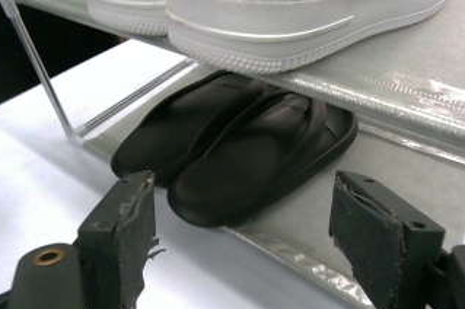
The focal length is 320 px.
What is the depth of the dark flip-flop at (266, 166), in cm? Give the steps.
True size ≈ 10.2 cm
Opposite edges: (231, 123), (287, 192)
Size in the image = √((287 - 231)² + (192 - 123)²) = 89 px
Distance from the camera = focal length × true size / size in the image = 320 × 10.2 / 89 = 36.7 cm
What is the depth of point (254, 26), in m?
0.139
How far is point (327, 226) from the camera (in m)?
0.318
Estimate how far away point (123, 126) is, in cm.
44.3
